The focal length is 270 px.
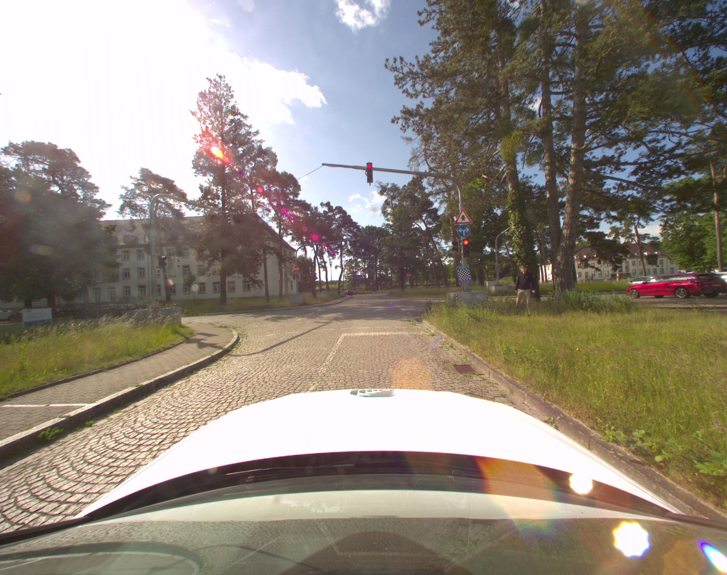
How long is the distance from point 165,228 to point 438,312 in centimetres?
5049

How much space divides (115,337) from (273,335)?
4.44 m

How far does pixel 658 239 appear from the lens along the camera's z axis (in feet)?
220

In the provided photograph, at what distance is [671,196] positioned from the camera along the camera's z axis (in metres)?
12.0

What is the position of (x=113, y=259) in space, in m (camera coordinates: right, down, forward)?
(-27.23, -2.74, 29.07)

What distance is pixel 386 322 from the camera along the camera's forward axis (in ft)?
38.9

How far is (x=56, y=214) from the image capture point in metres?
23.4

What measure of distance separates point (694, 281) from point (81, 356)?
26.0 metres

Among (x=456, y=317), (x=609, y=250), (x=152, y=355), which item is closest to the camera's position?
(x=152, y=355)

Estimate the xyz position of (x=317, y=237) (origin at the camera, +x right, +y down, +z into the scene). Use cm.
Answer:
(-635, -600, 3415)

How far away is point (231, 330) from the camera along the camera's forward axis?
12254mm

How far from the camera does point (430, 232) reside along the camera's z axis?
136 ft

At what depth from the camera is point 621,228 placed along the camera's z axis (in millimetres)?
70358

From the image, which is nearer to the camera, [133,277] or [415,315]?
[415,315]

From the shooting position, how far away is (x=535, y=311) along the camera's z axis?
31.8 ft

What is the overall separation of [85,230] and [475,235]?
4322 centimetres

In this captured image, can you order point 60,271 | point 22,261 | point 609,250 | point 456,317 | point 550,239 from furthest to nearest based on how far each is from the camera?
point 609,250
point 60,271
point 22,261
point 550,239
point 456,317

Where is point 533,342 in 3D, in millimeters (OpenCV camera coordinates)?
(3083, 1042, 5074)

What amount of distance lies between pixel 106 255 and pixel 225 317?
16945mm

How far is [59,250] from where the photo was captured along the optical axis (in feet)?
74.2

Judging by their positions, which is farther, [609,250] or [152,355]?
[609,250]

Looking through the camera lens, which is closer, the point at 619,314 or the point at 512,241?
the point at 619,314

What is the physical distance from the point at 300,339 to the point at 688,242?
362 feet
